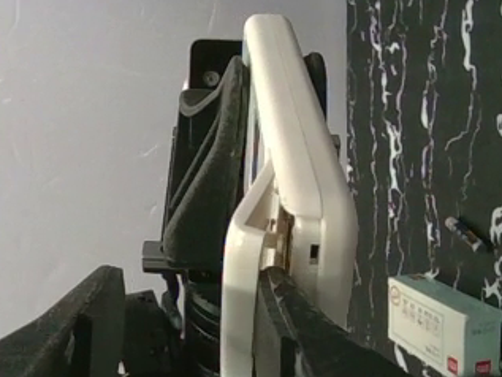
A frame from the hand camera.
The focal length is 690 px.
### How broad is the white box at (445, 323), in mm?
approx. 63 millimetres

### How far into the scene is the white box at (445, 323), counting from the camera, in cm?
approx. 51.9 centimetres

